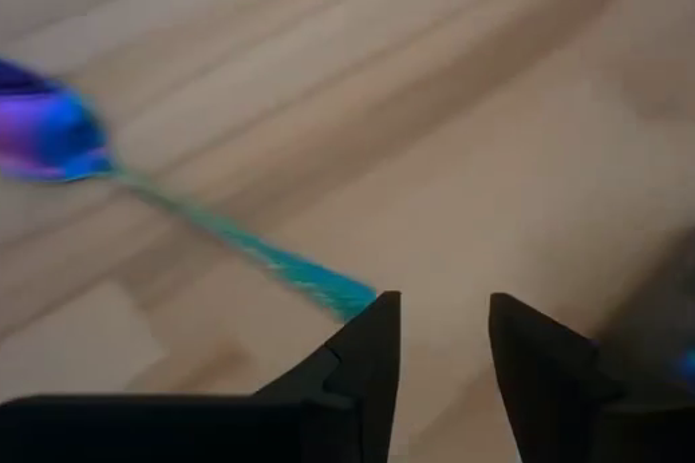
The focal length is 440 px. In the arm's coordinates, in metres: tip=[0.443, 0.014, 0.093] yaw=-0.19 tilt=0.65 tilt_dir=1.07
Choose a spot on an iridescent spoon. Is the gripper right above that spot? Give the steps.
Iridescent spoon: pixel (43, 141)
Where the gripper would land: (388, 334)
Gap right in the image: about -0.147 m
Gap up in the image: about 0.075 m
Image right, in the arm's axes = (cos(yaw), sin(yaw)) = (cos(-0.19), sin(-0.19)) = (0.982, -0.189)
Image up, in the arm's axes = (-sin(yaw), cos(yaw)) = (0.189, 0.982)
Move = gap right * image right + gap up * image up = -0.147 * (0.982, -0.189) + 0.075 * (0.189, 0.982) = (-0.130, 0.101) m
Target = tip + move = (0.443, 0.014) + (-0.130, 0.101) = (0.313, 0.115) m
Distance to move = sqrt((-0.130)^2 + 0.101^2) = 0.165 m
Lined up (within 0.02 m)? 0.165 >= 0.02, so no
